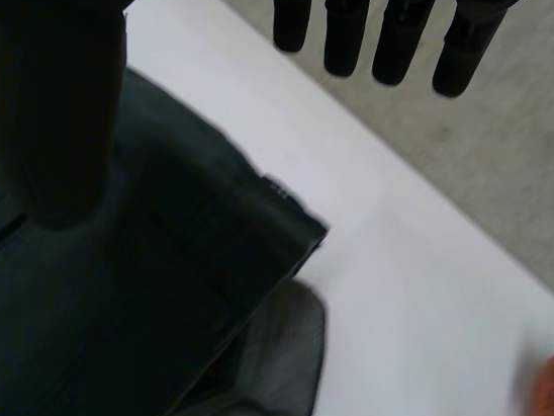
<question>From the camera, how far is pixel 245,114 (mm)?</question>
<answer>approximately 484 mm</answer>
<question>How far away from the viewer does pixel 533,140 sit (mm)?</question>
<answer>approximately 550 mm</answer>
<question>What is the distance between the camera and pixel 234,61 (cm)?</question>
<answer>approximately 58.0 cm</answer>
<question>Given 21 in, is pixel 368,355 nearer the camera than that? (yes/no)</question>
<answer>yes</answer>
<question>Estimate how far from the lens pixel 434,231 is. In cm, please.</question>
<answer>approximately 53.1 cm</answer>
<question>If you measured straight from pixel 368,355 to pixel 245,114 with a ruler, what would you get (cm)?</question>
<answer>approximately 30.4 cm</answer>
